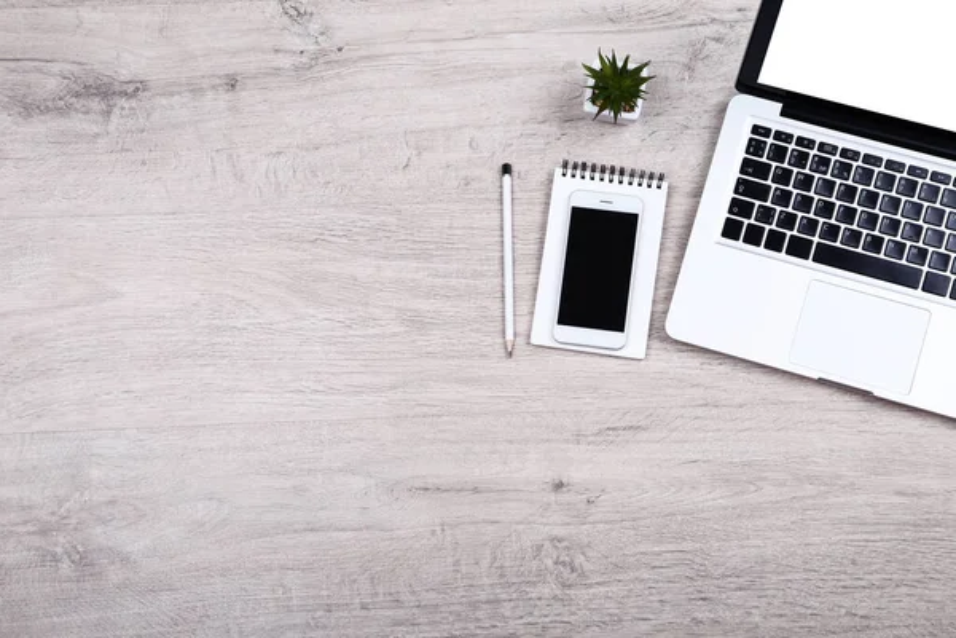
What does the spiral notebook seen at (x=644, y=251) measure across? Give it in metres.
0.097 metres
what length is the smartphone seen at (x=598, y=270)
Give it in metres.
0.130 metres
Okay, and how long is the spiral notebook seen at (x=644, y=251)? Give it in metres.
0.162 metres
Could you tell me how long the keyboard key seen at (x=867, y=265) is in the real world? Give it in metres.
0.091 metres
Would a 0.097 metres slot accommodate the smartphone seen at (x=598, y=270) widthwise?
Yes
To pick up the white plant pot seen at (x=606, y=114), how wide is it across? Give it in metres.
0.052 metres
